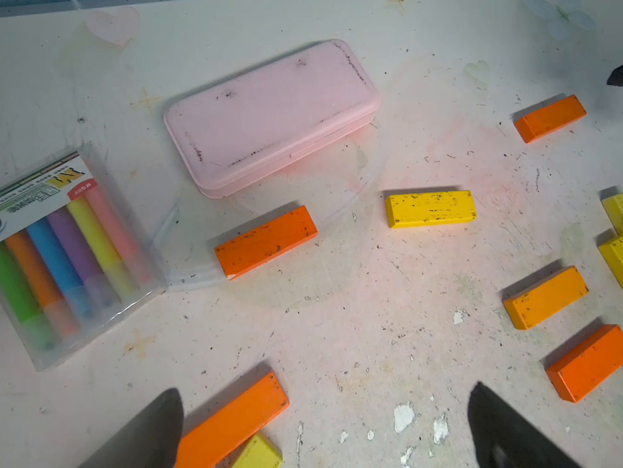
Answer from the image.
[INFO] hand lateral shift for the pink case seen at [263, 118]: Left by 2 inches
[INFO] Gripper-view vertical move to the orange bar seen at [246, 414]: Down
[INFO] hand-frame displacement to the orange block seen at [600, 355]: Right by 10 inches / down by 6 inches / forward by 5 inches
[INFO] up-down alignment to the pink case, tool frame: Up by 2 inches
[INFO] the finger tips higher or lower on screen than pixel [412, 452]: Higher
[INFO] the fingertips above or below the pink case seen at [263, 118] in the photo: Below
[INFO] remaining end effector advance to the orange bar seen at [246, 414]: 3 inches
